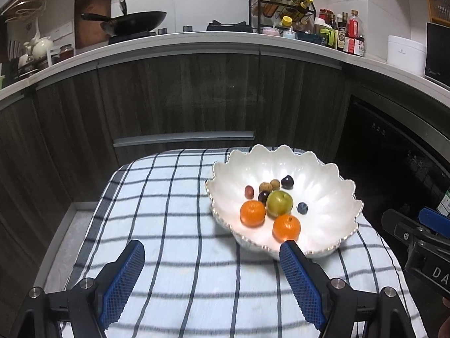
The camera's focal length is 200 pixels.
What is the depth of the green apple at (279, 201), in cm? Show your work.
Physical span ≈ 4.8 cm
Edge pixels: (266, 207), (292, 197)
Span in pixels = √((292 - 266)² + (207 - 197)²) = 28 px
Depth = focal length × physical span / span in pixels = 200 × 4.8 / 28 = 34.3 cm
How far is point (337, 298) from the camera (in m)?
0.060
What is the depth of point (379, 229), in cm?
54.0
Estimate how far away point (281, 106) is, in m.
0.708
